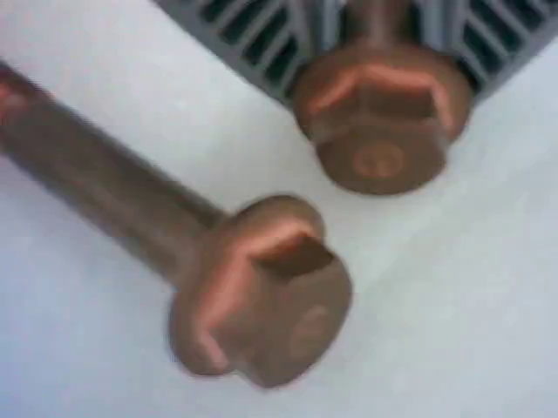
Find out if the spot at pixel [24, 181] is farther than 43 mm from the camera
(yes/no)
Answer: Yes
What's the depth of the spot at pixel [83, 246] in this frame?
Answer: 115 mm
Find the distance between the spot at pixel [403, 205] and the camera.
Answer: 101 mm
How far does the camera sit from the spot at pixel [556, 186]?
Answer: 94 mm
